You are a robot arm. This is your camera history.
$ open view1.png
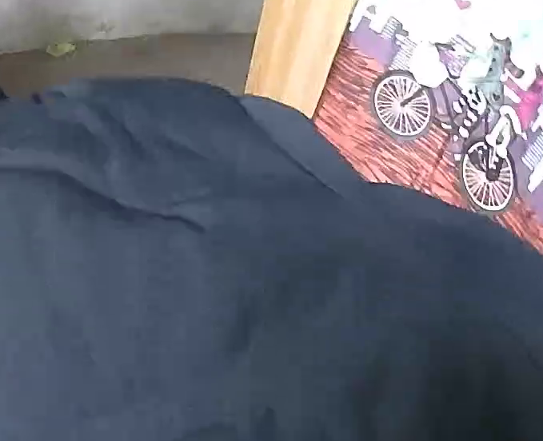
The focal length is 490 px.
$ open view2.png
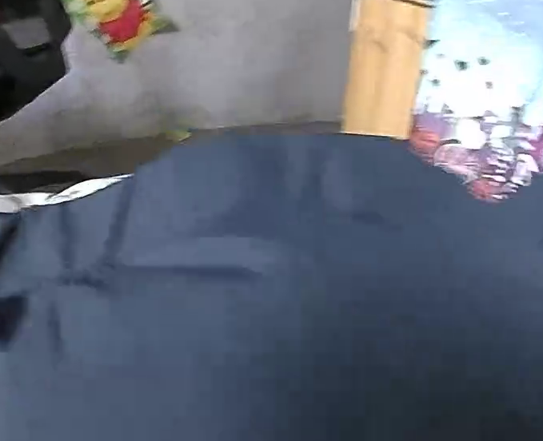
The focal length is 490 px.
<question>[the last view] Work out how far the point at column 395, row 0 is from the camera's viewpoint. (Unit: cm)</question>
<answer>131.8</answer>
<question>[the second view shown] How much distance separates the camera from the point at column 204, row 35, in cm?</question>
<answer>196.2</answer>
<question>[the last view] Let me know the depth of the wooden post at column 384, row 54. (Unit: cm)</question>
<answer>140.2</answer>
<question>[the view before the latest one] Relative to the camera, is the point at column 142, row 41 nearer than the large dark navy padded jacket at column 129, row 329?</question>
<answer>no</answer>
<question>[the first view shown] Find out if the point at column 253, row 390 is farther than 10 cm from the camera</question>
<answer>yes</answer>
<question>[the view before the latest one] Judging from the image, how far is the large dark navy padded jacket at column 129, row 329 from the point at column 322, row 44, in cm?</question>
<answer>104.8</answer>
